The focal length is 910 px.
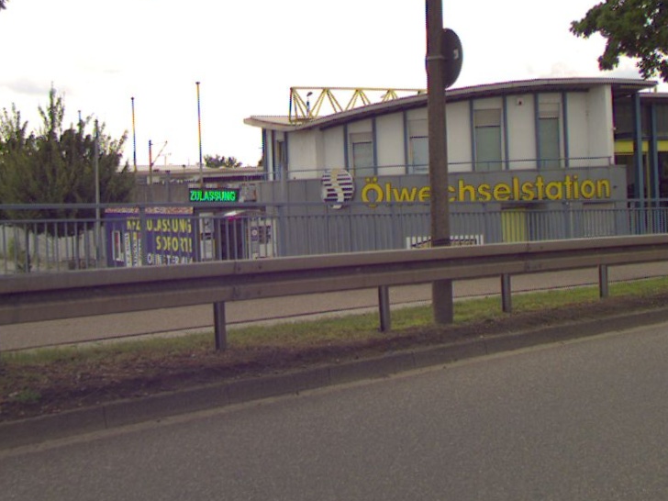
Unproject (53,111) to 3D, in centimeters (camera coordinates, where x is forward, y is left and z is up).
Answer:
(3069, 980, 467)

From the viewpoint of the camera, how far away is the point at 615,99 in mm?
33715

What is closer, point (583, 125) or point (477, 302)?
point (477, 302)

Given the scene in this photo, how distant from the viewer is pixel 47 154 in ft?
101

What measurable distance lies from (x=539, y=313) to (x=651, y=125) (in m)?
31.7

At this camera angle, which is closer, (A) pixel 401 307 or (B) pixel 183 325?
(B) pixel 183 325

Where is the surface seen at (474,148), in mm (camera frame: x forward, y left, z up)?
(32885, -4893, 3504)

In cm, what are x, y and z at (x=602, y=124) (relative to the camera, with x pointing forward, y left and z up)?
(3398, -953, 441)

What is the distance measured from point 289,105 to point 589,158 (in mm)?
11130

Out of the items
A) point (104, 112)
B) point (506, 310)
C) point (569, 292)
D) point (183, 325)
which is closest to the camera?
point (183, 325)

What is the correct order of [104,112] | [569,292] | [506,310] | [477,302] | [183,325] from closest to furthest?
[183,325] → [506,310] → [477,302] → [569,292] → [104,112]

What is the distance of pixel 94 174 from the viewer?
30.0 m

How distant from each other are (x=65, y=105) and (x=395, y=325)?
983 inches

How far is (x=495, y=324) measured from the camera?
8825 millimetres

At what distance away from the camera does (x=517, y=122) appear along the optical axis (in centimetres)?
3313

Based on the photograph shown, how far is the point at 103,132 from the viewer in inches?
1242

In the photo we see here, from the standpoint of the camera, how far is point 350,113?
109 feet

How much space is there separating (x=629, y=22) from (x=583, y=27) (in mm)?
1351

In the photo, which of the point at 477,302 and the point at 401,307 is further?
the point at 477,302

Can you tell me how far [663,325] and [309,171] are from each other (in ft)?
84.3

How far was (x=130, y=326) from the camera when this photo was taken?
8.97m

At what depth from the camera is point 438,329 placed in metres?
8.28

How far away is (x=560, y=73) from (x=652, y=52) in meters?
18.4
